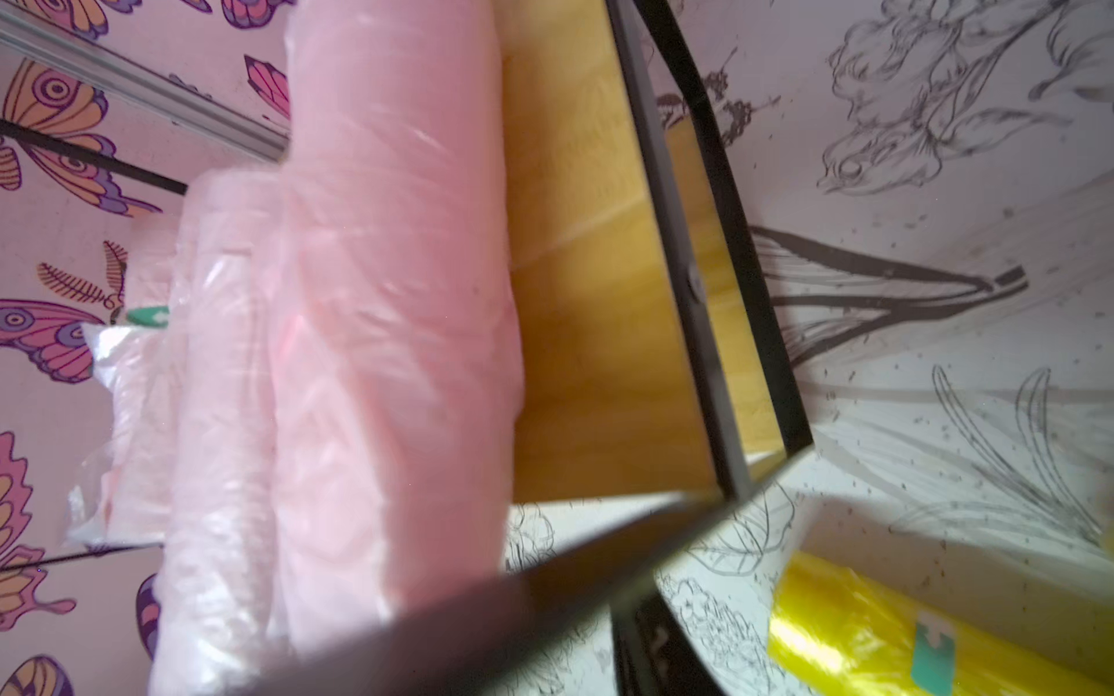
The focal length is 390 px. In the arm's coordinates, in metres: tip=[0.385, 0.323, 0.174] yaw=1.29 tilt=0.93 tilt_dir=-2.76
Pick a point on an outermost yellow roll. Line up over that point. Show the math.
Outermost yellow roll: at (841, 622)
Spot straight below the gripper: (736, 494)
Offset right in the image: about 0.046 m
Offset up in the image: about -0.036 m
Image right, in the arm's axes = (cos(yaw), sin(yaw)) = (cos(1.29), sin(1.29)) = (0.277, 0.961)
Image up, in the arm's axes = (-sin(yaw), cos(yaw)) = (-0.961, 0.277)
Move = offset right * image right + offset up * image up = 0.046 * (0.277, 0.961) + (-0.036) * (-0.961, 0.277) = (0.047, 0.034) m
New position = tip + move = (0.385, 0.323) + (0.047, 0.034) = (0.432, 0.357) m
Distance to move = sqrt(0.047^2 + 0.034^2) = 0.058 m
Lined up before moving (within 0.02 m)? 0.058 >= 0.02, so no
